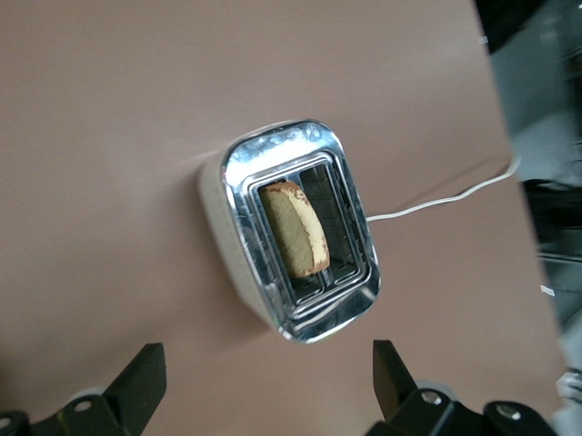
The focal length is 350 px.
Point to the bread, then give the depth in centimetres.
296,227, 36.6 cm

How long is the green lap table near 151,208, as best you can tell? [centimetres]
This photo doesn't show any green lap table.

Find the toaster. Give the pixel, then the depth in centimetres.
239,242, 37.6 cm

